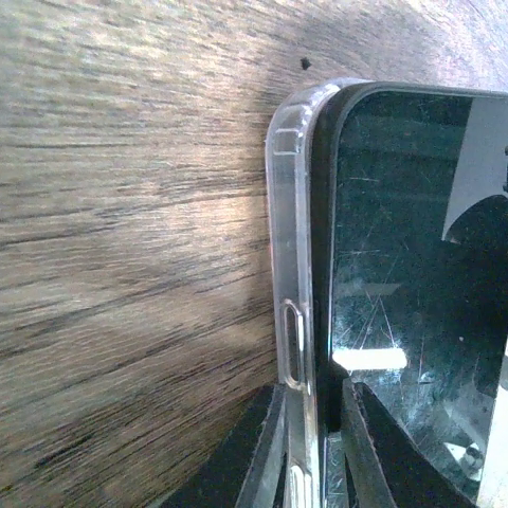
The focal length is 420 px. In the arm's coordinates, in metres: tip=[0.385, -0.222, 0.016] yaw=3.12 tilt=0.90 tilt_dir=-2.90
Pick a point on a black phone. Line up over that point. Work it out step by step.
Black phone: pixel (423, 182)
Spot straight below the gripper: (313, 408)
Gap right in the image ≈ 0.022 m
Gap up in the image ≈ 0.050 m
Image right, in the arm's axes = (cos(yaw), sin(yaw)) = (cos(3.12), sin(3.12)) = (-1.000, 0.022)
Image up, in the arm's axes = (-sin(yaw), cos(yaw)) = (-0.022, -1.000)
Move = gap right · image right + gap up · image up = 0.022 · (-1.000, 0.022) + 0.050 · (-0.022, -1.000) = (-0.023, -0.050) m
New position = tip + move = (0.385, -0.222) + (-0.023, -0.050) = (0.362, -0.272) m
Length of the move = √((-0.023)² + (-0.050)²) = 0.055 m
Lined up to begin with (within 0.02 m)? 0.055 ≥ 0.02, so no
